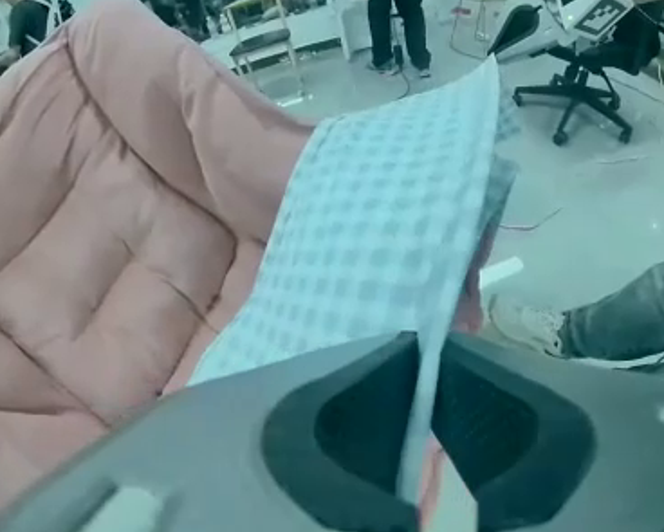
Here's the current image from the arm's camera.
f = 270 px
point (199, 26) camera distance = 1966mm.
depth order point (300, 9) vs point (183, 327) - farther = Point (300, 9).
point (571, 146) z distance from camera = 822mm.
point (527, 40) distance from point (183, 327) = 638mm.
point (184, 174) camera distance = 398mm.
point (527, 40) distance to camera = 198mm.
